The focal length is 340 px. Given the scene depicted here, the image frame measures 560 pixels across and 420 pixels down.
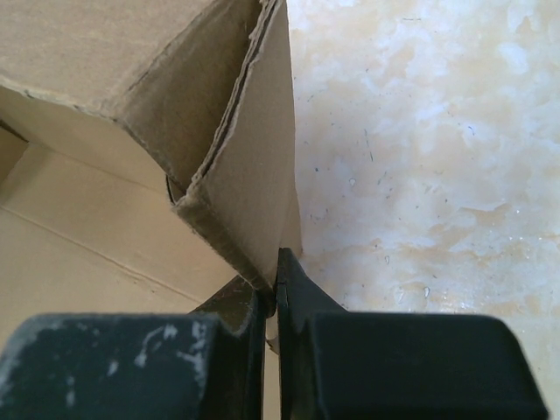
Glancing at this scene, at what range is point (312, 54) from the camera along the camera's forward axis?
0.853ft

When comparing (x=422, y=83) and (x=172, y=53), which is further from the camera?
(x=422, y=83)

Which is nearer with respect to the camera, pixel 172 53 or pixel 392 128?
pixel 172 53

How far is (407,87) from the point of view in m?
0.237

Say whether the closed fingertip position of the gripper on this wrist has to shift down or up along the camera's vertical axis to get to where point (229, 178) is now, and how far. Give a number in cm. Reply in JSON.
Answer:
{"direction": "up", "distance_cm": 2.8}

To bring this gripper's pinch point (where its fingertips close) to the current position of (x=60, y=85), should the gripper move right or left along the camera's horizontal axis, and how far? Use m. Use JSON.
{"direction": "left", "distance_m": 0.036}

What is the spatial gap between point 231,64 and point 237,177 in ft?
0.090

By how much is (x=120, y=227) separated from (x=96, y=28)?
20.7cm

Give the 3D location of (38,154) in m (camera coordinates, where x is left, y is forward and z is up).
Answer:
(0.201, 0.282, 0.049)

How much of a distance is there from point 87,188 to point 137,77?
245mm

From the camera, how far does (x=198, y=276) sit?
0.238 metres

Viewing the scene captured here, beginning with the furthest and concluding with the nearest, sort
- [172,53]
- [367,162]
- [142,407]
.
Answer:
[367,162]
[172,53]
[142,407]

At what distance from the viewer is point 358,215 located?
0.750 feet

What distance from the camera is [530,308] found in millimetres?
195

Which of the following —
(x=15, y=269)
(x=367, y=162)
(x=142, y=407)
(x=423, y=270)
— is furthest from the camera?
(x=15, y=269)

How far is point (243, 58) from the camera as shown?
8.7cm

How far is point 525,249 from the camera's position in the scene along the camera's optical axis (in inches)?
7.93

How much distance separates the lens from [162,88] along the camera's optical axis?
0.202ft

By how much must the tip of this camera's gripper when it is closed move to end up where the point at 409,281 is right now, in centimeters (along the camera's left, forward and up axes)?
(-8.5, 6.4, -2.3)

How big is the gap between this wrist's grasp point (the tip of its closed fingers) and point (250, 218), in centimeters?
6.0

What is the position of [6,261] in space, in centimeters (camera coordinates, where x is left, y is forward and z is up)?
(21.2, 26.3, -3.8)

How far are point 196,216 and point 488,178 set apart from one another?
210 millimetres

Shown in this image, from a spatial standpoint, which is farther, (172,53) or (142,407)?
(172,53)

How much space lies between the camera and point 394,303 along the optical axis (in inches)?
8.39

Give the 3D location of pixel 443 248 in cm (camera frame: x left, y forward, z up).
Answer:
(-10.2, 21.2, -2.2)

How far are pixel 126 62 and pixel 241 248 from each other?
0.045m
